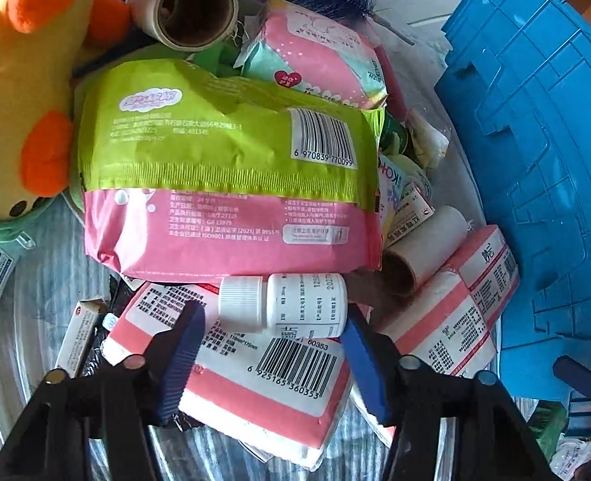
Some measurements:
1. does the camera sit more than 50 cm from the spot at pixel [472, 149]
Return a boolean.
False
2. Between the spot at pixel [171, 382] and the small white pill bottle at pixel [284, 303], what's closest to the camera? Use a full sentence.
Comparing the spot at pixel [171, 382] and the small white pill bottle at pixel [284, 303], the smaller distance from the camera belongs to the spot at pixel [171, 382].
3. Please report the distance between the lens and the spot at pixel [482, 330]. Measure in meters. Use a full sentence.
The depth of the spot at pixel [482, 330] is 0.178 m.
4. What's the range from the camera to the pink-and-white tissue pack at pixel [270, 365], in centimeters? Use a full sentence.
The estimated depth of the pink-and-white tissue pack at pixel [270, 365] from the camera is 11.3 cm.
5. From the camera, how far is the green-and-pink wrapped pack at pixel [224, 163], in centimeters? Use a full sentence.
The distance from the camera to the green-and-pink wrapped pack at pixel [224, 163] is 10.5 cm.
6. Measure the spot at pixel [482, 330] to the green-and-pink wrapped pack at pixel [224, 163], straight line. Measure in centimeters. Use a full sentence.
distance from the spot at pixel [482, 330] to the green-and-pink wrapped pack at pixel [224, 163] is roughly 21.6 cm
